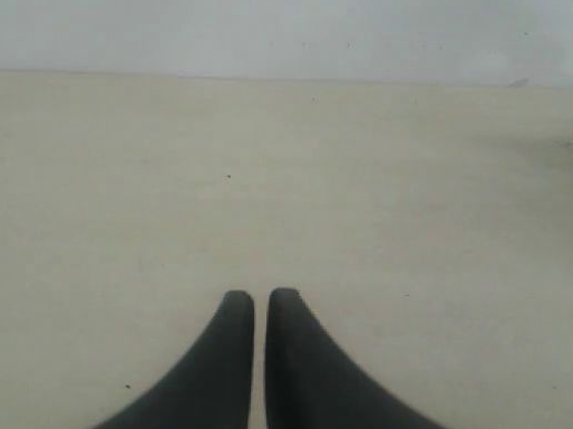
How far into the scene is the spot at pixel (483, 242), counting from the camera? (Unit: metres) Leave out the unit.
0.433
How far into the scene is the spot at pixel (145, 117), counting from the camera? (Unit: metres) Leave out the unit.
0.566
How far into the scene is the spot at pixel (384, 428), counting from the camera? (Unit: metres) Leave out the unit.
0.066
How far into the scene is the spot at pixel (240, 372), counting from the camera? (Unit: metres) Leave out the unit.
0.081
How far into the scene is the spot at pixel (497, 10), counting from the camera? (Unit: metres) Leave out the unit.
0.636
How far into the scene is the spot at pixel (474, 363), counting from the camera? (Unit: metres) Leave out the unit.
0.335
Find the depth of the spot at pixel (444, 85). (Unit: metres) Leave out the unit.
0.692
